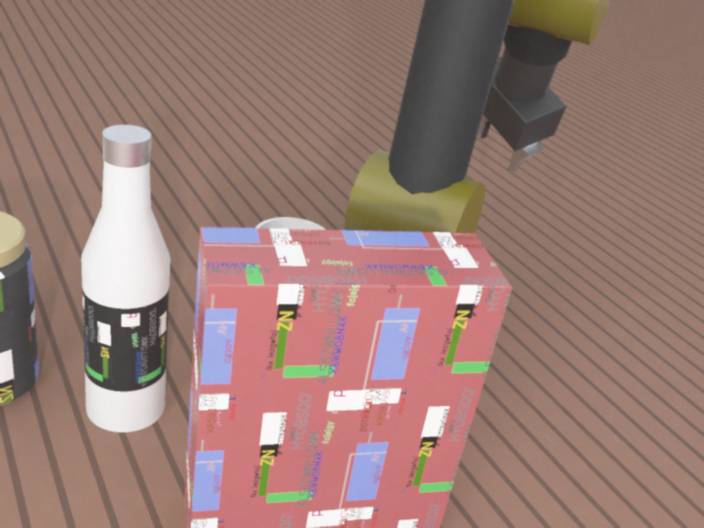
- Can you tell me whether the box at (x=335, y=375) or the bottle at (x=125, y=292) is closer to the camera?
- The box
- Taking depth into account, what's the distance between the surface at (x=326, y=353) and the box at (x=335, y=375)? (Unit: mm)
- Roughly 18 millimetres
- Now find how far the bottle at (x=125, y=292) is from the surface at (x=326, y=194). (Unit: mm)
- Roughly 492 millimetres
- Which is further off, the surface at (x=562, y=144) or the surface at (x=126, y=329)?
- The surface at (x=562, y=144)
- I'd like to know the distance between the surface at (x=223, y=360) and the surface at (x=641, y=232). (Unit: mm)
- Roughly 774 millimetres
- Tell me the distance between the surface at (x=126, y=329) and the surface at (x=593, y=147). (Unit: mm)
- Roughly 963 millimetres
